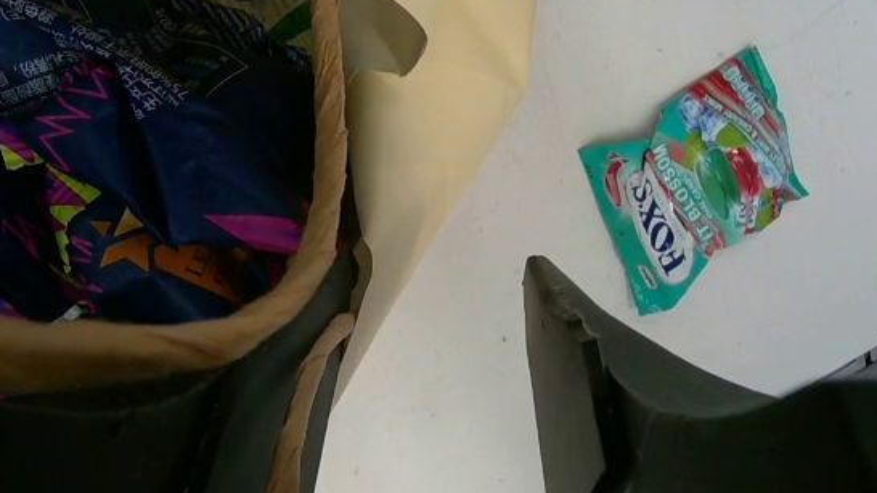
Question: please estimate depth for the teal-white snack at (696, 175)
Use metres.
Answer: 0.441 metres

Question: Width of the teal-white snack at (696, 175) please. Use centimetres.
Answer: 15.7 centimetres

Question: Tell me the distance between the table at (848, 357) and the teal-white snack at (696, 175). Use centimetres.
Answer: 28.8 centimetres

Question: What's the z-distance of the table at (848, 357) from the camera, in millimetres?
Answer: 578 millimetres

